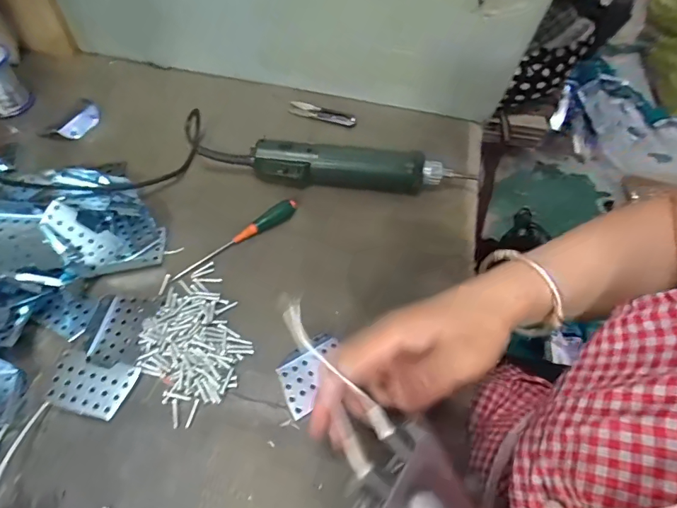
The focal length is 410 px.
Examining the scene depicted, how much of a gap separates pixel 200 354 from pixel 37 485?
0.484ft

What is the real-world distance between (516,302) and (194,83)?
454 millimetres

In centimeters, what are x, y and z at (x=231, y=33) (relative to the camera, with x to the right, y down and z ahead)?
(-15.7, -32.2, 58.7)

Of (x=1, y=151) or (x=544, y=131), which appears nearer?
(x=1, y=151)

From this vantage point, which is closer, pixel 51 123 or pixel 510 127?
pixel 51 123

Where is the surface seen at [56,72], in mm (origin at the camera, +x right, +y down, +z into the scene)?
(-401, -258, 548)

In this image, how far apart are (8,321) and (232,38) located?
0.482 m

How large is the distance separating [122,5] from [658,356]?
2.254ft

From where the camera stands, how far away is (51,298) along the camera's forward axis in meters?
0.357

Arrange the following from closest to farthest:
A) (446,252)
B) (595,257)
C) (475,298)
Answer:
(475,298), (595,257), (446,252)

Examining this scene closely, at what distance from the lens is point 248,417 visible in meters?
0.327

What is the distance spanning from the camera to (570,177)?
1.702 m

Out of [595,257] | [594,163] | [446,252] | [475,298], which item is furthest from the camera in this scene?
[594,163]

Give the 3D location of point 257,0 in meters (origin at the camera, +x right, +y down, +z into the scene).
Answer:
(-0.111, -0.346, 0.552)

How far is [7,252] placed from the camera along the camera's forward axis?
322 mm

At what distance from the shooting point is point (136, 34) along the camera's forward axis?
57.7 cm

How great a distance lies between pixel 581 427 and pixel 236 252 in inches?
12.09

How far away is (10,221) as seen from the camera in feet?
1.163

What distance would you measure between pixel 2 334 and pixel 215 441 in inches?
7.74

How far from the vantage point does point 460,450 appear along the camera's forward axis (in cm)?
42.0

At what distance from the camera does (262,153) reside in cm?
44.2

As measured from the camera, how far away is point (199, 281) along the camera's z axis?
386mm
